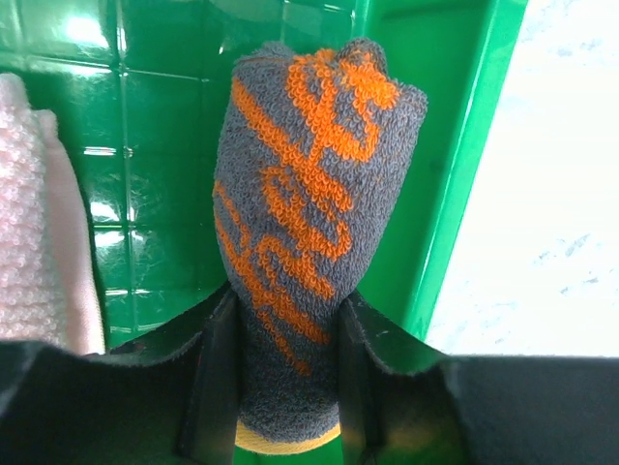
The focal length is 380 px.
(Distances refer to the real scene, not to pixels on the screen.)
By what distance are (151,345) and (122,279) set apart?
3.29 inches

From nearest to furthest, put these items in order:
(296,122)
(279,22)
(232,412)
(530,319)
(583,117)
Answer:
(296,122)
(232,412)
(279,22)
(583,117)
(530,319)

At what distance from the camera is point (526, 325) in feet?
0.843

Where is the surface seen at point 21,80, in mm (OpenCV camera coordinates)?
(-86, -46, 112)

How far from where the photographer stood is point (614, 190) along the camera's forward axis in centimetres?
23.0

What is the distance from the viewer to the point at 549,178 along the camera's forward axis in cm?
20.8

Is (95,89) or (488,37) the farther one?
(95,89)

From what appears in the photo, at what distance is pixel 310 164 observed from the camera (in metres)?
0.090

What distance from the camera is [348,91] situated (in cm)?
8.5

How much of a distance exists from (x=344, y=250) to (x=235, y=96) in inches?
1.88

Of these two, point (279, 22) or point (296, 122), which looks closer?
point (296, 122)

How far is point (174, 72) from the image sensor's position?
126 mm

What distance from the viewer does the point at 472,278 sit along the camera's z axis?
22.0cm

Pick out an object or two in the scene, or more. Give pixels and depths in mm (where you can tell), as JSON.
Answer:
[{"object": "pale pink towel", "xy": [34, 223]}, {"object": "green tray", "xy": [455, 174], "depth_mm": 111}, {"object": "rolled grey-and-orange towel", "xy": [309, 194], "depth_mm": 93}]

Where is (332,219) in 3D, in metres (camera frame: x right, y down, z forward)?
(0.006, -0.004, 0.095)

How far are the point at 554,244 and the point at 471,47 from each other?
0.178m

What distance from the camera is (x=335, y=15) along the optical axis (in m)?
0.135

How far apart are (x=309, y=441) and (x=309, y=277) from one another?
0.191ft
